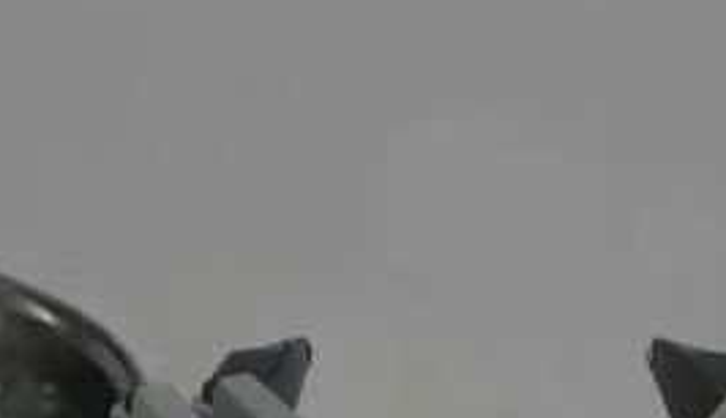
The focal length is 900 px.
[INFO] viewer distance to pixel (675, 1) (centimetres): 47
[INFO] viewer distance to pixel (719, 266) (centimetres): 46
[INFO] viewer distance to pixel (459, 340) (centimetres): 54
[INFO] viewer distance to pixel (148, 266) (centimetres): 67
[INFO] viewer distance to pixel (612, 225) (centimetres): 49
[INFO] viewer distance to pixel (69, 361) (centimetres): 40
